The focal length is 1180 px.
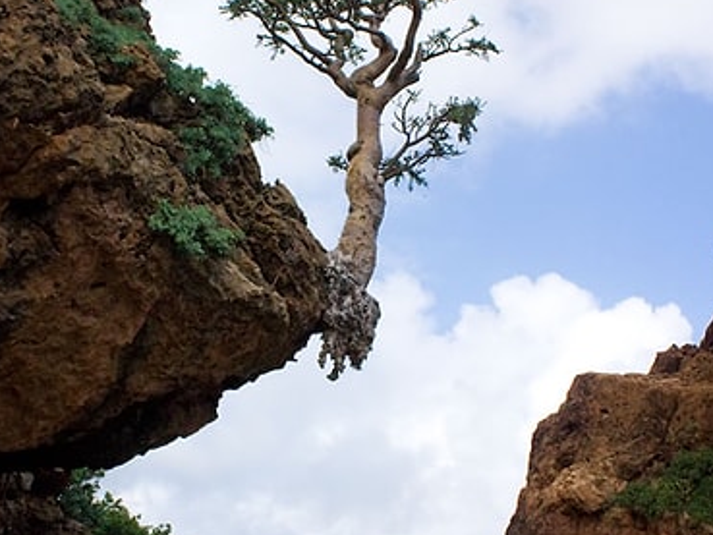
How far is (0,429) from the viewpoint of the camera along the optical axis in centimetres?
1305

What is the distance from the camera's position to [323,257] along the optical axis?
1625 centimetres

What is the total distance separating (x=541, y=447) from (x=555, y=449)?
2.34 feet

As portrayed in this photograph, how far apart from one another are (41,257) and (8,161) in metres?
1.10

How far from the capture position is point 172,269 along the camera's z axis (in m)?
13.3

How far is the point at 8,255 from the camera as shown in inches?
484

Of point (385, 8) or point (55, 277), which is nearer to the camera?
point (55, 277)

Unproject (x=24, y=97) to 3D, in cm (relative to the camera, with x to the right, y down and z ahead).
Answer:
(-348, -178, 1221)

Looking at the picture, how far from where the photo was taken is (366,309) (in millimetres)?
17023

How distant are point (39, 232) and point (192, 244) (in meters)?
1.65

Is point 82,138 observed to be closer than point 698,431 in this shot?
Yes

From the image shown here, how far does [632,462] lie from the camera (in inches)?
864

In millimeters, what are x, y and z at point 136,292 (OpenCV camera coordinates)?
(-2443, 276, 13048)

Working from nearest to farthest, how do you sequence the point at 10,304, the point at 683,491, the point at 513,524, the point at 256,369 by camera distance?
the point at 10,304 → the point at 256,369 → the point at 683,491 → the point at 513,524

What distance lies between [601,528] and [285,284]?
8913mm

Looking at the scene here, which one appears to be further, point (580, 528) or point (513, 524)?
point (513, 524)

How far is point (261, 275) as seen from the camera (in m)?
14.7

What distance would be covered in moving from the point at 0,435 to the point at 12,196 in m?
2.70

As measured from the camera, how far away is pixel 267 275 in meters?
15.2

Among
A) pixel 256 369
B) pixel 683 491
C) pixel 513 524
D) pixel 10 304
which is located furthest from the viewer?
pixel 513 524

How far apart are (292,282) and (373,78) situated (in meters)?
7.29

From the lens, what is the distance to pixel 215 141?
15021 mm

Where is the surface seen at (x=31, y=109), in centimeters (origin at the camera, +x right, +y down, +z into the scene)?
(-343, -167, 1233)
